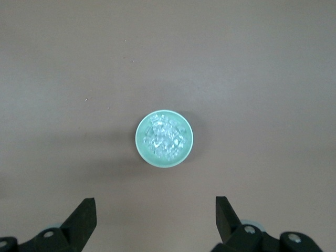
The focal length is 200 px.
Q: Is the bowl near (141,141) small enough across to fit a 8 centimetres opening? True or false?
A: false
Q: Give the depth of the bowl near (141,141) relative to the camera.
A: approximately 48.6 centimetres
